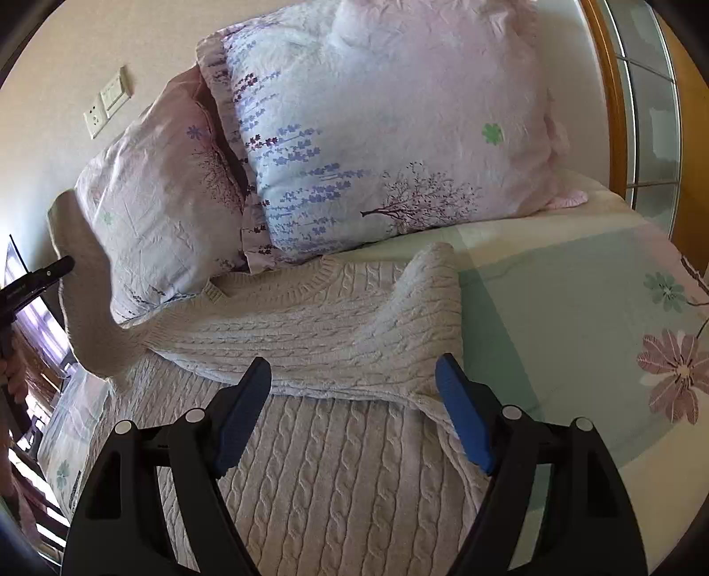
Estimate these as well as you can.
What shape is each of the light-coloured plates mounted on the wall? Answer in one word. Rectangular
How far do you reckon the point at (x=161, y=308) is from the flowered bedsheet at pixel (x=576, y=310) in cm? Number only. 55.8
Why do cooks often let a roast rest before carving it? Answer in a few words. So it keeps its juices
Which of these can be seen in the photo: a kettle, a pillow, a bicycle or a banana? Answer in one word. Pillow
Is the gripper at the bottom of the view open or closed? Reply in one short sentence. The gripper is open.
